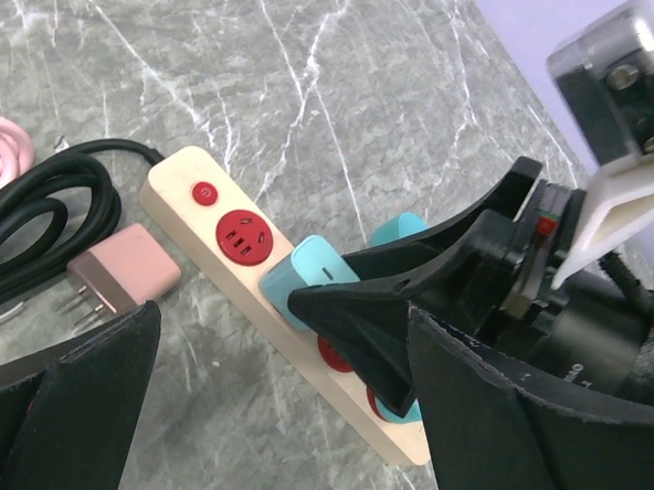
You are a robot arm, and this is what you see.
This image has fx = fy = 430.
Panning which way, right or left, would carry the plug at pixel [127, 270] out of view before it ever reaches the centre? Return JSON. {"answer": "right"}
If the gripper moved left, as seen from its wrist camera, would that carry it toward the beige power strip at pixel [188, 213]? Return JSON. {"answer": "yes"}
If I exchange the positions of the teal socket block at pixel [404, 224] and the plug at pixel [127, 270], which way does the teal socket block at pixel [404, 224] travel in this photo, left or right? Return JSON. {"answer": "left"}
Moving from the beige power strip at pixel [188, 213] to the teal socket block at pixel [404, 224], does the horizontal pixel coordinate increase? Return JSON. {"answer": "yes"}
